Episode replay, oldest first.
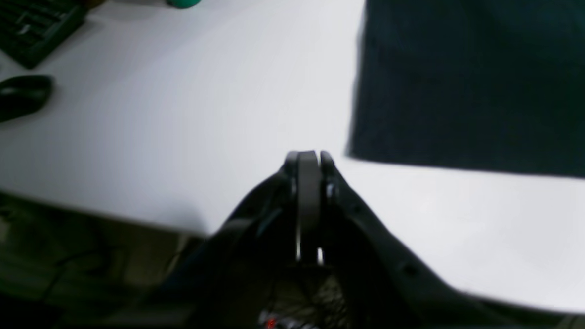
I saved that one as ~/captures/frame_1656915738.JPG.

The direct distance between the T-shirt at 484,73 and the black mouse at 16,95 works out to 55.7 cm.
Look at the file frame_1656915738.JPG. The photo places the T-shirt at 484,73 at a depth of 27.9 cm.
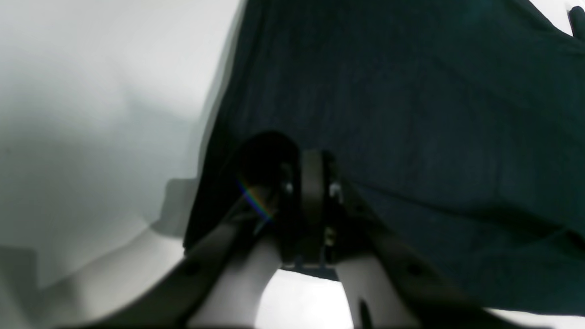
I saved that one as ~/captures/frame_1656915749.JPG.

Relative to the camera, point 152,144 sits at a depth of 15.1 cm.
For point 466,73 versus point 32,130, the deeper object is point 466,73.
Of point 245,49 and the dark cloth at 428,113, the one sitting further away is the dark cloth at 428,113.
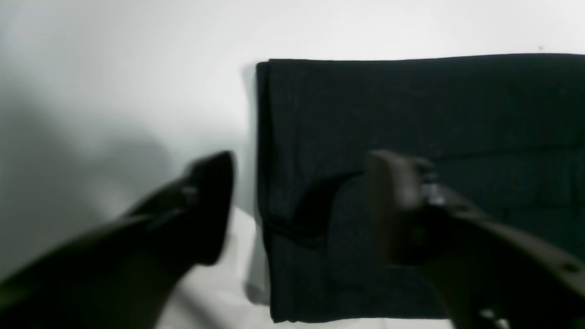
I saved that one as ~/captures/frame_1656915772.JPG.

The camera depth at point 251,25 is 21.3 cm.
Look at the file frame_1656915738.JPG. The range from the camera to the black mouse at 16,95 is 35.2 cm.
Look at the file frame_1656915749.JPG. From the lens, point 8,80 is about 13.2 cm away.
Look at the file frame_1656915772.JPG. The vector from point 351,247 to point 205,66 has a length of 17.7 cm.
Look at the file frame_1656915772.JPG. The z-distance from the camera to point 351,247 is 18.4 cm.
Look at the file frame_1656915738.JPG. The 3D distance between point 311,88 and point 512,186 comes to 21.5 cm.
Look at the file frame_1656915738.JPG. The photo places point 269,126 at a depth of 29.3 cm.
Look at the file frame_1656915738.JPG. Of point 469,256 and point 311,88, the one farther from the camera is point 311,88.
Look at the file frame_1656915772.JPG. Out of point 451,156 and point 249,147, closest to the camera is point 451,156.
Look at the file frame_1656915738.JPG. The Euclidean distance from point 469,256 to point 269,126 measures 21.7 cm.
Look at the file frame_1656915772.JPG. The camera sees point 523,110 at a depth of 19.3 cm.
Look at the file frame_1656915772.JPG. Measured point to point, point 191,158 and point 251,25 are 11.3 cm apart.
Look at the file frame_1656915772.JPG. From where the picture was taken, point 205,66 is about 21.8 cm away.
